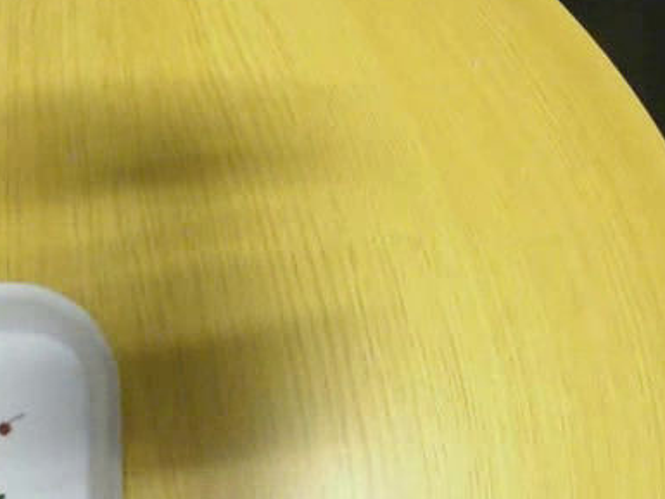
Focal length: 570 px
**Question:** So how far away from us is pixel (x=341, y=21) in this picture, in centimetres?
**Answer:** 24.2 cm

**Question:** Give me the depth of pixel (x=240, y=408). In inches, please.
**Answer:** 6.2 in

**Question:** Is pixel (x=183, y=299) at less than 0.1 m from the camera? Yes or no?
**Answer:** no

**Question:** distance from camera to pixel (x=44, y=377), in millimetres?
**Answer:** 146 mm

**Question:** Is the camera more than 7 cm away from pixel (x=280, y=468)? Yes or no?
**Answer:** yes

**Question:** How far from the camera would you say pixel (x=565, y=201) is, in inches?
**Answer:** 8.9 in

